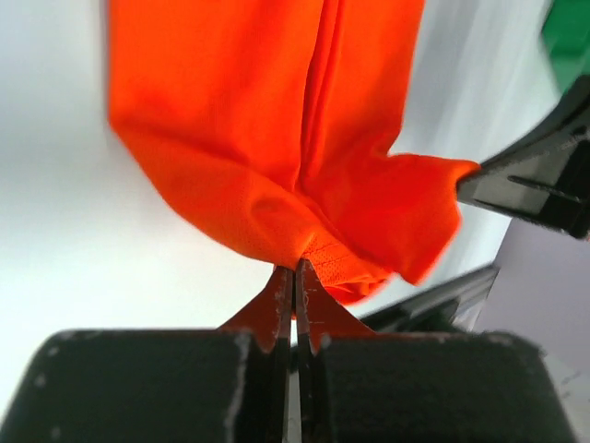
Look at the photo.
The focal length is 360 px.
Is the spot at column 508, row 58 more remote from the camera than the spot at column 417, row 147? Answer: Yes
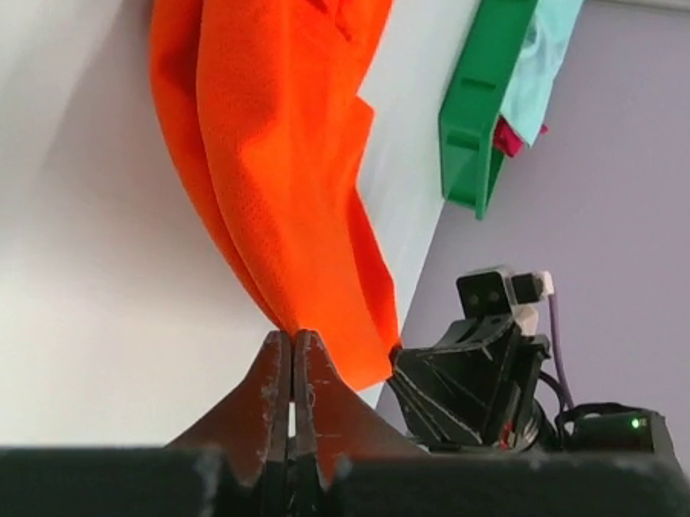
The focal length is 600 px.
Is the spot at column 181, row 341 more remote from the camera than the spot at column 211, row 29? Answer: Yes
